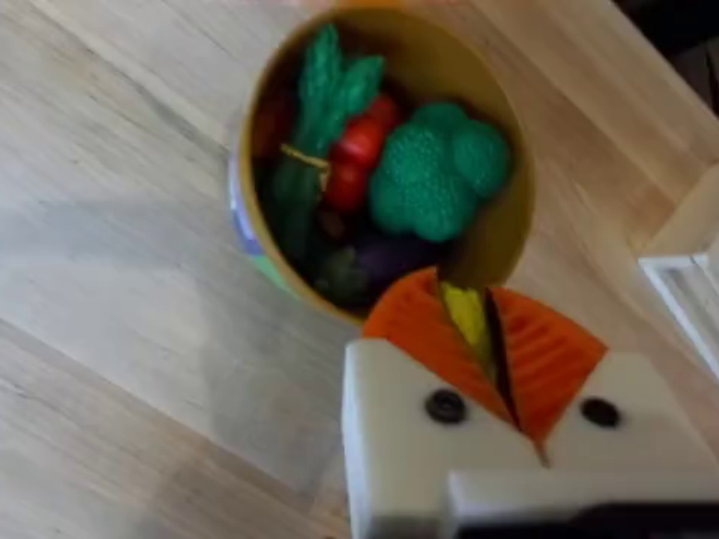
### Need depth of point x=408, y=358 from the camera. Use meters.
~0.13 m

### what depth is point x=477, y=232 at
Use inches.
~11 in

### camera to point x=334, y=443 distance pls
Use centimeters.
~32 cm

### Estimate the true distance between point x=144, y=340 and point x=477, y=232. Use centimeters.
~18 cm

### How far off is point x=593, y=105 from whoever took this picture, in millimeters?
~408 mm

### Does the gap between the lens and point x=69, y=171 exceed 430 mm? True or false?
false

